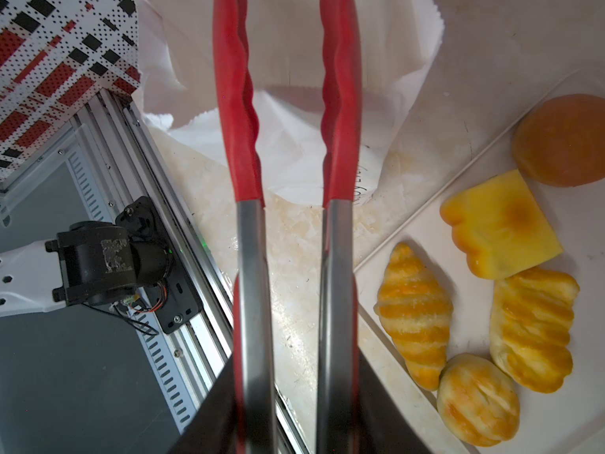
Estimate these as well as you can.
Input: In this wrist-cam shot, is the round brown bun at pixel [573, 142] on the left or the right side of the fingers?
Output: Right
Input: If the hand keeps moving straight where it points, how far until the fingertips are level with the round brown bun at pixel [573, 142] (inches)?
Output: Around 8.2 inches
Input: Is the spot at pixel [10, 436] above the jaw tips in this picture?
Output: No
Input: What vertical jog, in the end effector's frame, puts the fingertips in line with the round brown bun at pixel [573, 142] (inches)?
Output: Up by 1.1 inches
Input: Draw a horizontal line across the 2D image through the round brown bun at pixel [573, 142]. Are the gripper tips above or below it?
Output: Below
